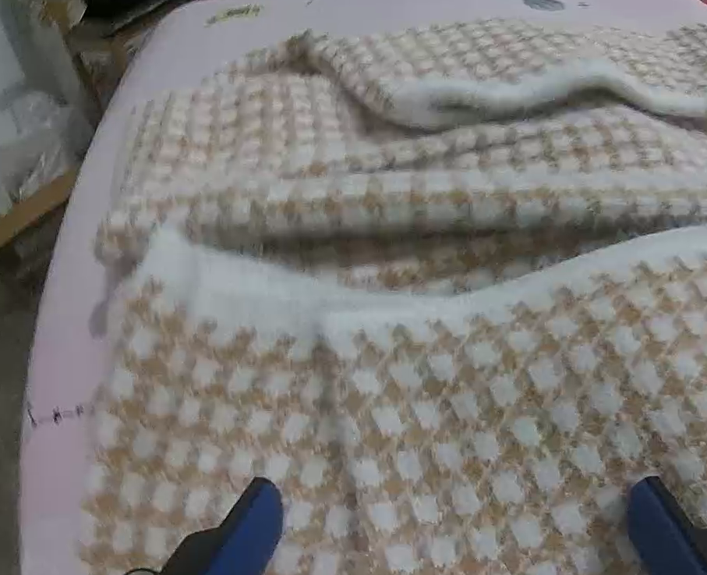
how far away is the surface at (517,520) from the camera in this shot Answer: 4.0 inches
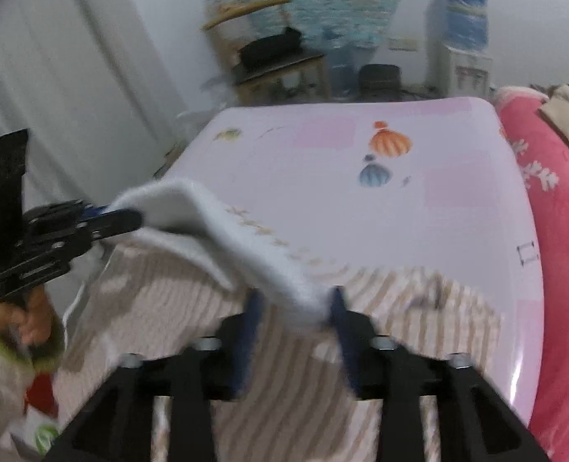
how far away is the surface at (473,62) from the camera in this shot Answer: 31.9 inches
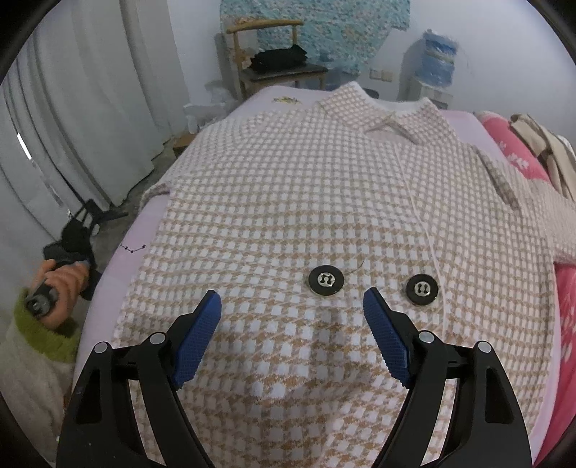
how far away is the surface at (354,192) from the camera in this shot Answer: 8.4 inches
